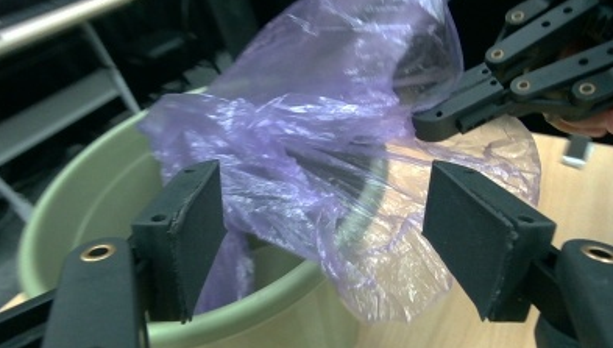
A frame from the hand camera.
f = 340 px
1. Let me know how far beyond pixel <297, 273> pixel <526, 189> sits along the viewing direction.
26 mm
2. Guess how far pixel <509, 312> is from the lens.
78 mm
3. Distance, pixel <509, 312> to the bucket at <63, 219>?
243 mm
4. Give the depth of the bucket at <63, 219> relative to the camera.
211 mm
5. Find the real distance, not the image one, between pixel <97, 100> and pixel <95, 63>.
241 mm
6. Estimate the camera's range to pixel <95, 63>.
1869 mm
